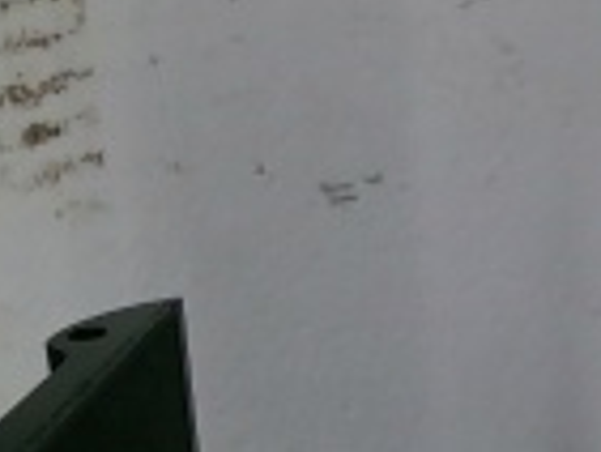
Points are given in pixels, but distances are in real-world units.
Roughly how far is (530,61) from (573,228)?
4.2 centimetres

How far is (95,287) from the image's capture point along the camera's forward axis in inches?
10.11

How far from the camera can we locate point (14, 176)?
0.264 metres

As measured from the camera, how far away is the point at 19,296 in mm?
263

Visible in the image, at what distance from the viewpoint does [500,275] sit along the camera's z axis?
22.6 cm

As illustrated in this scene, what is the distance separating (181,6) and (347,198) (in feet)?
0.213

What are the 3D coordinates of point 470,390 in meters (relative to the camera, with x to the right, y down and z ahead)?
(0.043, 0.041, 0.227)

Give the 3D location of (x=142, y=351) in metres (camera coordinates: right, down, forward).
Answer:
(-0.015, 0.013, 0.096)

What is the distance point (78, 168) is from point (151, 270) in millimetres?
33

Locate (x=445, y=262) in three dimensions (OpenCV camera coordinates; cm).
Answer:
(3.7, 0.9, 23.0)

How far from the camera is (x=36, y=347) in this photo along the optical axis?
26.1cm

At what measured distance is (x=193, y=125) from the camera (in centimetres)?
25.0

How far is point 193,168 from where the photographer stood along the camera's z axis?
9.84 inches

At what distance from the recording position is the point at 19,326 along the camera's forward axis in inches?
10.34

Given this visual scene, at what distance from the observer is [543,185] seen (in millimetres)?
224

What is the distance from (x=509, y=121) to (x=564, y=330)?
2.10 inches
